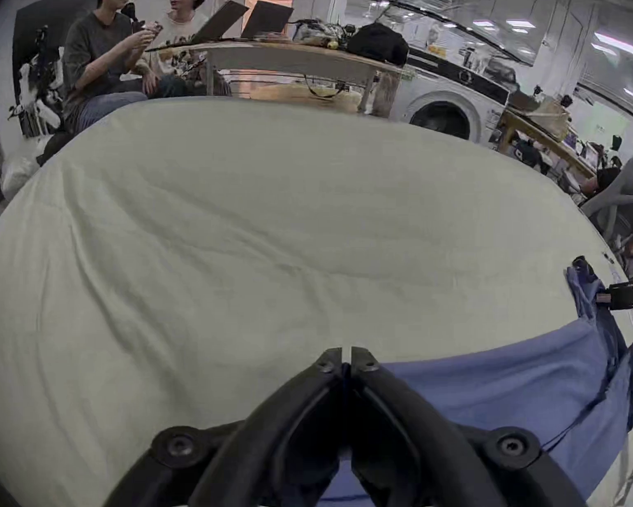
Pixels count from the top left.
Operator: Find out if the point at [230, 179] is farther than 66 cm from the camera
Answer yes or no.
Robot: No.
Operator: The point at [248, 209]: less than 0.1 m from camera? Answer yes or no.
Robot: No.
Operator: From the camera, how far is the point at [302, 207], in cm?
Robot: Around 28.9 cm.
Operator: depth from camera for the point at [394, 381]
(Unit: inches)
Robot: 3.0 in, roughly.
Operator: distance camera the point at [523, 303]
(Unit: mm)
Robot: About 226 mm.
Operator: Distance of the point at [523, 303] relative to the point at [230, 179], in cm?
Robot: Roughly 44.2 cm in a straight line.
